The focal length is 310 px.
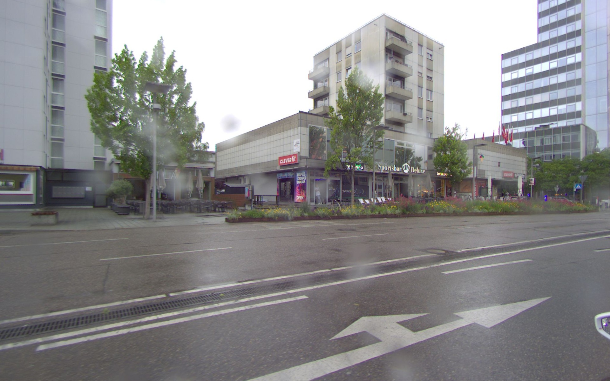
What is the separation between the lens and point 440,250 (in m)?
7.88

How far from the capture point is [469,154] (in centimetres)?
3857

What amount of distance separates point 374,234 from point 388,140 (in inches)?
984

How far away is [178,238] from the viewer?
29.9 feet

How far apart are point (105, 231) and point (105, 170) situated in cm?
2104

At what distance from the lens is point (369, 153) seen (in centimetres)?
2687

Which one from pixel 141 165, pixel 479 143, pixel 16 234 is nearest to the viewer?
pixel 16 234

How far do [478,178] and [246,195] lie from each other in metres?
31.8

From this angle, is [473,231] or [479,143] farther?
[479,143]

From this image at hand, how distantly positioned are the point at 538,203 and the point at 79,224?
3019cm

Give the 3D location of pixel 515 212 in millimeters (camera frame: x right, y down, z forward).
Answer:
(14807, 1324, 22231)

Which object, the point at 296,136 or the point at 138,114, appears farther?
the point at 296,136

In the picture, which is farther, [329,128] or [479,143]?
[479,143]

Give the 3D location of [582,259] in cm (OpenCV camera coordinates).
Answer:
(622, 145, 707)

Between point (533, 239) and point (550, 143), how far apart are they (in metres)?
78.0

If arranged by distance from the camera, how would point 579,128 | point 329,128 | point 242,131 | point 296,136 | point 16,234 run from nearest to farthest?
point 16,234, point 329,128, point 296,136, point 242,131, point 579,128

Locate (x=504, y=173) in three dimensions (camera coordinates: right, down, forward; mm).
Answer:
(27137, -2531, 43007)

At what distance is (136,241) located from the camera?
28.0ft

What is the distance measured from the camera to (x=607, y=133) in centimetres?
6308

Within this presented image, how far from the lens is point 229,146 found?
128 feet

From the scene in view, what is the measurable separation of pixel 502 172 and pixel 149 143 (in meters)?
43.1

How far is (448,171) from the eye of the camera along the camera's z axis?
111 feet

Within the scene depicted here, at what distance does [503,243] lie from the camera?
9.16 metres
